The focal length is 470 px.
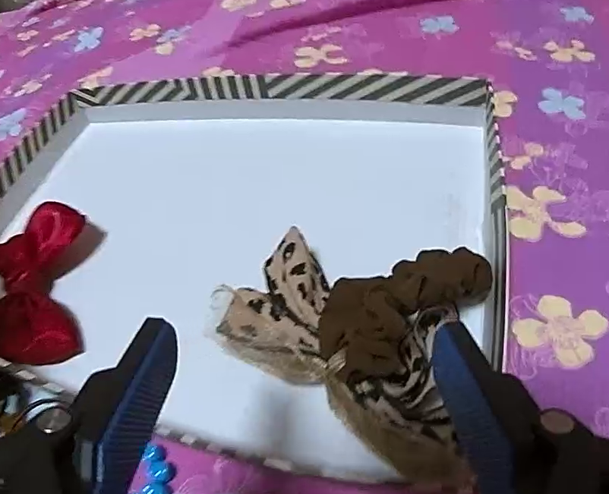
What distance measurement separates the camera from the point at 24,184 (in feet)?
1.002

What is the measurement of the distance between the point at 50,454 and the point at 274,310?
5.11 inches

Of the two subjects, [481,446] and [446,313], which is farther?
[446,313]

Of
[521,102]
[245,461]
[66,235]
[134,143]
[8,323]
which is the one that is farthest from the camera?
[134,143]

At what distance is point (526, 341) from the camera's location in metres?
0.184

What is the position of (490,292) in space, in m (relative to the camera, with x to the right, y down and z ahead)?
(0.078, 0.020, 0.185)

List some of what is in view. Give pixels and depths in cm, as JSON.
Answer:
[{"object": "leopard-print bow", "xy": [280, 295], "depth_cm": 20.0}, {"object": "shiny red bow", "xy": [33, 287], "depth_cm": 23.2}, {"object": "brown scrunchie", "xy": [402, 295], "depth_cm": 16.2}, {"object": "shallow white tray", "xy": [284, 85], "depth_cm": 29.1}]

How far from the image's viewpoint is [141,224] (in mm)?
270

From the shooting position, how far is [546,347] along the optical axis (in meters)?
0.180

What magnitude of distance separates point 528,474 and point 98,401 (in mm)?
81

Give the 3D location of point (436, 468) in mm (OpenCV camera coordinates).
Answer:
(43, 74, 137)

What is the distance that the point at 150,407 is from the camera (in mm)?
96

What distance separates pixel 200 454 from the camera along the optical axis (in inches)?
7.03

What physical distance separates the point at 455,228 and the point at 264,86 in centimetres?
15.7

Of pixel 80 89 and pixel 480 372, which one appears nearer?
pixel 480 372

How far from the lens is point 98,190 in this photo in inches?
11.82

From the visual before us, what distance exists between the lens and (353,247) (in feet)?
0.765

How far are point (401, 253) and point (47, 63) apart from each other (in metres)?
0.534
